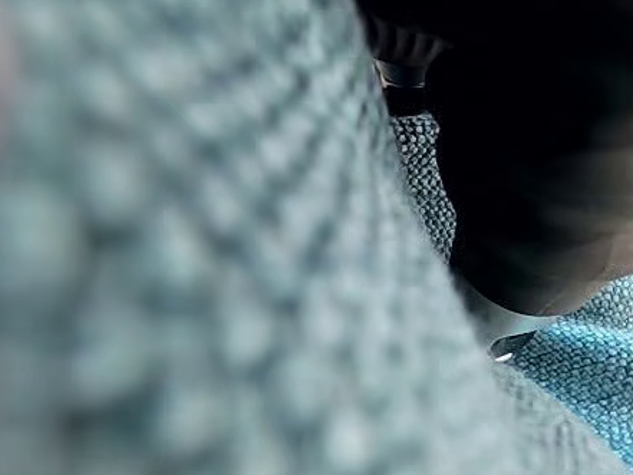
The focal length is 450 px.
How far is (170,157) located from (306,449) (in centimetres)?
3.0

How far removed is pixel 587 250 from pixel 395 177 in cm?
2.9

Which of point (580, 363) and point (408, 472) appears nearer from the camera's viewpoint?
point (408, 472)

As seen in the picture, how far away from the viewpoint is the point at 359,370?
0.151 ft

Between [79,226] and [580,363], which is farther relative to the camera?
[580,363]

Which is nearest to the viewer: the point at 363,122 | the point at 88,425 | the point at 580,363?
the point at 88,425

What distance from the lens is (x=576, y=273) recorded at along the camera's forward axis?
6.3 centimetres

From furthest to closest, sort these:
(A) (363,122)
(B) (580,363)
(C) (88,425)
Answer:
(B) (580,363), (A) (363,122), (C) (88,425)

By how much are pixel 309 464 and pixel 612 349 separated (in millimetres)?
76

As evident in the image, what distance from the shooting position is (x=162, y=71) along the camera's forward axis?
0.046 metres

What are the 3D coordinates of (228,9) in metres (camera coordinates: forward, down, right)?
(0.051, -0.023, -0.009)

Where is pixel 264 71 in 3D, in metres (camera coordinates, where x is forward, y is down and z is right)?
(0.053, -0.018, -0.005)

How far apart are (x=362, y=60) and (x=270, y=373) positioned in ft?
0.155

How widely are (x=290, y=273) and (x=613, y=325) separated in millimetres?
79

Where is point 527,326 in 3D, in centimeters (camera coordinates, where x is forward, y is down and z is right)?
(7.7, 1.6, 3.8)

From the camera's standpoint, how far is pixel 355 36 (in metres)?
0.067

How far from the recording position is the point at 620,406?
81mm

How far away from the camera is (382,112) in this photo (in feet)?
0.229

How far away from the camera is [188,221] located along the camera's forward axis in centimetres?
4.3

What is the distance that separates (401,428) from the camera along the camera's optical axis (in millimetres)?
45

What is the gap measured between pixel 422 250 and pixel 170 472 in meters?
0.043

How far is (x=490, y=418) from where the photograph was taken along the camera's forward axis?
0.057 metres

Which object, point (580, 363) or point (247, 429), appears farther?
point (580, 363)
